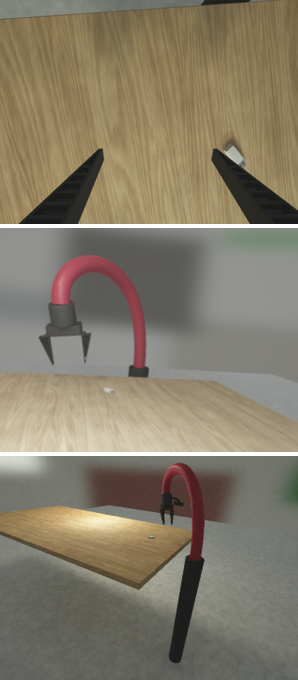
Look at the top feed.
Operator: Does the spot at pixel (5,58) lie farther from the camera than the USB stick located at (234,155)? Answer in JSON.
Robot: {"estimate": false}
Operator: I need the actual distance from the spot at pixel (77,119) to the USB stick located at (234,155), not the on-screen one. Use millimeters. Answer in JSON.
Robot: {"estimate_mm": 223}
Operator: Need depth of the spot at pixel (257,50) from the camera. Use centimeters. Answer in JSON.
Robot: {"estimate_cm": 22.0}
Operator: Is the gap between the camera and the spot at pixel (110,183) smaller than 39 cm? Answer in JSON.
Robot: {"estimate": true}
